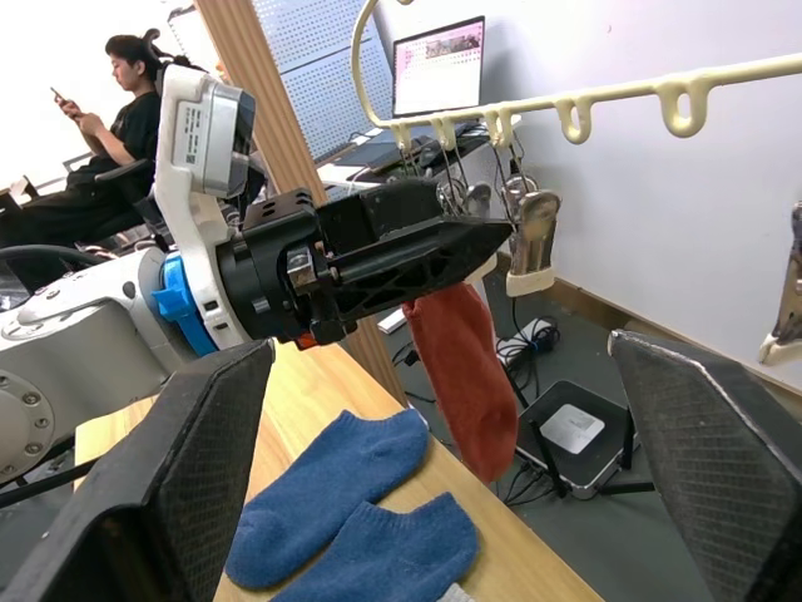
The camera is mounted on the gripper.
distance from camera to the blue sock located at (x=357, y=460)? That's 415 mm.
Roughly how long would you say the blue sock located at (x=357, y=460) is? I make the blue sock located at (x=357, y=460) about 189 mm.
